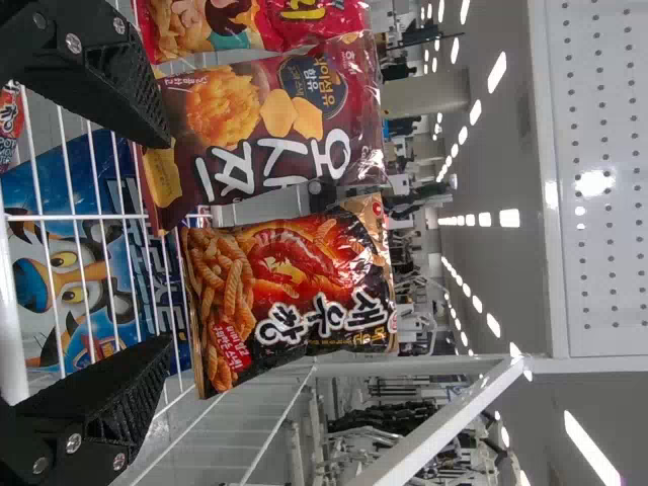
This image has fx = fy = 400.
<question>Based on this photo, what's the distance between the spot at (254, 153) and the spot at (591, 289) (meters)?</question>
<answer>0.348 meters</answer>
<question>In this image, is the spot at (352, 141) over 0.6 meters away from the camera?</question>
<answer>no</answer>
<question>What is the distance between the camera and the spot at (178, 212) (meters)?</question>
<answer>0.348 meters</answer>
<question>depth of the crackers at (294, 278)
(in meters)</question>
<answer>0.382 meters</answer>
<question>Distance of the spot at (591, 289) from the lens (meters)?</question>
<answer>0.387 meters</answer>
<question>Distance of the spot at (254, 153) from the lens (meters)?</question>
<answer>0.350 meters</answer>
